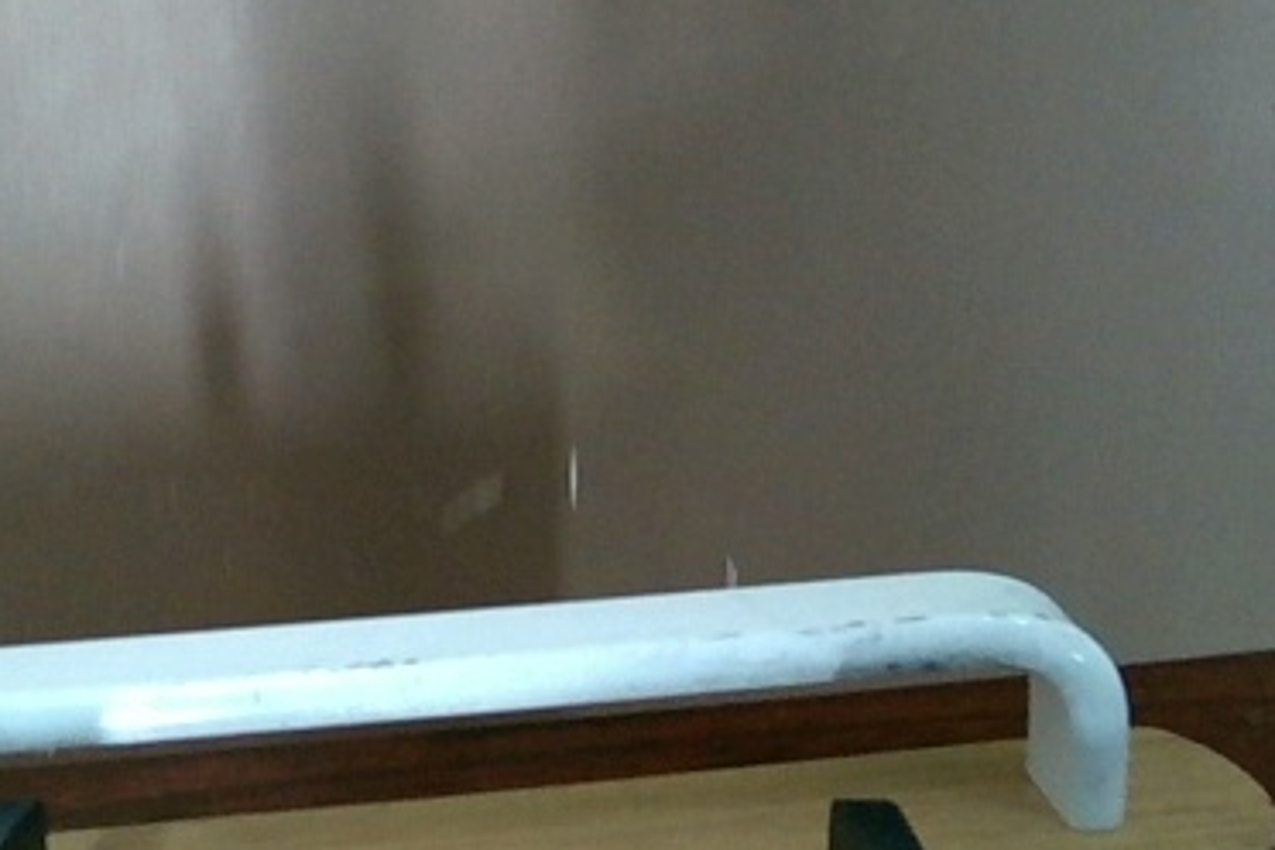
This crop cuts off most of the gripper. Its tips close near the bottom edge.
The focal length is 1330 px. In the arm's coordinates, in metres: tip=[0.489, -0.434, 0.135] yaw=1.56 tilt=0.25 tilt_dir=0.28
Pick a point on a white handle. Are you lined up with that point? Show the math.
White handle: pixel (594, 652)
Where the gripper would land: (429, 404)
Error right in the picture ≈ 0.019 m
Error up in the picture ≈ 0.026 m (measured parallel to the ground, though from here the point appears below the landing spot)
Picture right, in the arm's axes = (cos(yaw), sin(yaw)) = (cos(1.56), sin(1.56)) = (0.011, 1.000)
Picture up, in the arm's axes = (-sin(yaw), cos(yaw)) = (-1.000, 0.011)
Move = error right × picture right + error up × picture up = 0.019 × (0.011, 1.000) + 0.026 × (-1.000, 0.011) = (-0.026, 0.019) m
New position = tip + move = (0.489, -0.434) + (-0.026, 0.019) = (0.463, -0.415) m
Length of the move = √((-0.026)² + 0.019²) = 0.032 m
Lined up (within 0.02 m)? 0.032 ≥ 0.02, so no
